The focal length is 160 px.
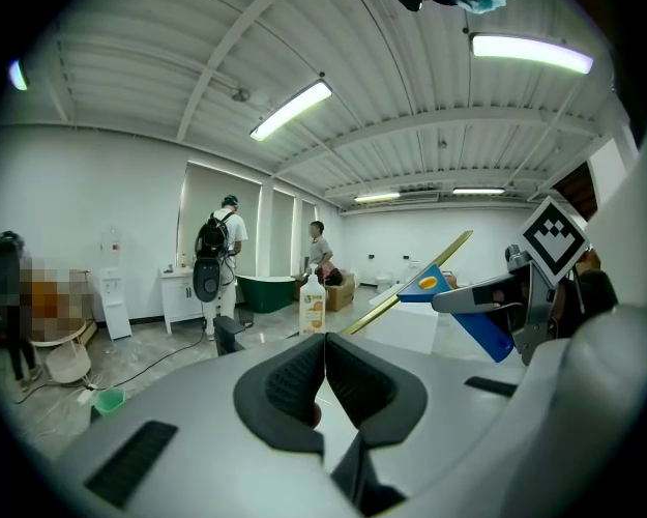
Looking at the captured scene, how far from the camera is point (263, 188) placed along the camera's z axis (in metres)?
3.229

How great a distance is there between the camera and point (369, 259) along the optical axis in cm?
544.7

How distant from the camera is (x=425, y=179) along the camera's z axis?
2940 millimetres

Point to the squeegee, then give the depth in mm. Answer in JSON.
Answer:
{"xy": [444, 287], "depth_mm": 199}

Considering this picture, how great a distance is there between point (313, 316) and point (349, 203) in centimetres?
550.0

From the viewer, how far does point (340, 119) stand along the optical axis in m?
1.801

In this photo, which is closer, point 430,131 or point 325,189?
point 430,131

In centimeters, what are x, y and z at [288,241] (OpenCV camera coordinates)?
(-92.3, -44.8, 403.9)

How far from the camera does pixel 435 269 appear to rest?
23.1cm

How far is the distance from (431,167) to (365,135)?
6.148 feet

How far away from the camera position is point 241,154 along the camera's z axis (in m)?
2.454

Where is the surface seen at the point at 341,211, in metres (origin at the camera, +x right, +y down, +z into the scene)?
(0.657, -1.765, 5.700)

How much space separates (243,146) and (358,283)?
16.853 feet

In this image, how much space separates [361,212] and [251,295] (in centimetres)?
432.3

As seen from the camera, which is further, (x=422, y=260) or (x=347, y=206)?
(x=347, y=206)

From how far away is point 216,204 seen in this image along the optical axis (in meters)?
2.523

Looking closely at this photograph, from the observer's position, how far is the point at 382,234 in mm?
5115

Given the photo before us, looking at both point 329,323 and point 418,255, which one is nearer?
point 329,323
